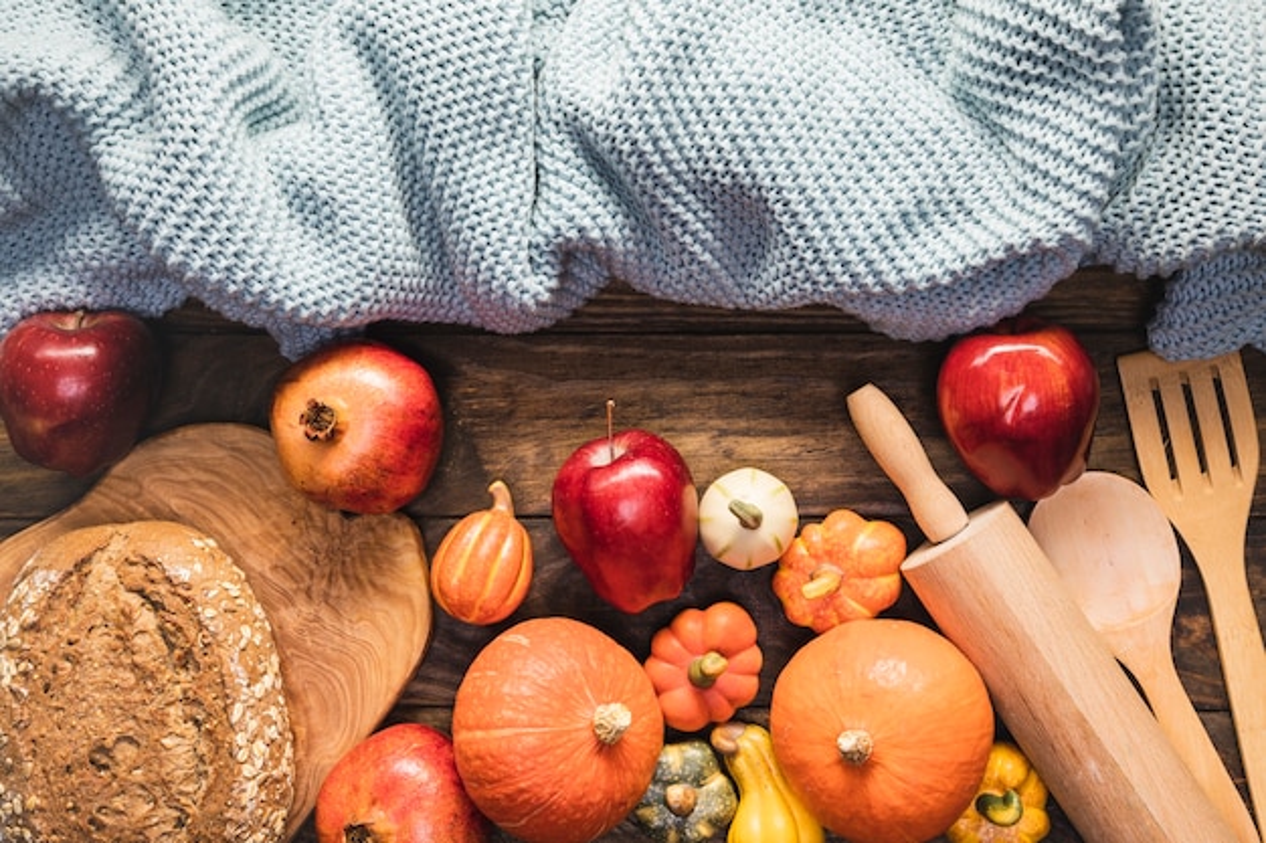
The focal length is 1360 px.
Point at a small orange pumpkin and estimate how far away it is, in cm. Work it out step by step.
Pixel: (484, 563)
Edges: (466, 621), (508, 488)
Size in the image = sqrt((508 - 466)^2 + (621 - 488)^2) = 139 px
Physical size ≈ 6.4 cm
Depth = focal length * physical size / size in the image = 1360 * 6.4 / 139 = 62.6 cm
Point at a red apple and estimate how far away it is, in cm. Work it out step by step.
Pixel: (629, 518)
Edges: (609, 433), (650, 605)
Size in the image = sqrt((650 - 609)^2 + (605 - 433)^2) = 177 px
Physical size ≈ 7.9 cm
Depth = focal length * physical size / size in the image = 1360 * 7.9 / 177 = 60.7 cm
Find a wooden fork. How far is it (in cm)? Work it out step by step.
Pixel: (1210, 510)
Edges: (1178, 364), (1262, 821)
Size in the image = sqrt((1262 - 1178)^2 + (821 - 364)^2) = 465 px
Physical size ≈ 22.1 cm
Depth = focal length * physical size / size in the image = 1360 * 22.1 / 465 = 64.6 cm
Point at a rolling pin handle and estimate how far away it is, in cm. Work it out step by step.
Pixel: (907, 463)
Edges: (858, 389), (953, 534)
Size in the image = sqrt((953 - 858)^2 + (534 - 389)^2) = 173 px
Physical size ≈ 8.0 cm
Depth = focal length * physical size / size in the image = 1360 * 8.0 / 173 = 62.9 cm
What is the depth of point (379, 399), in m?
0.613
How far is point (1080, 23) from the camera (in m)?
0.569
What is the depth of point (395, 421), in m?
0.614
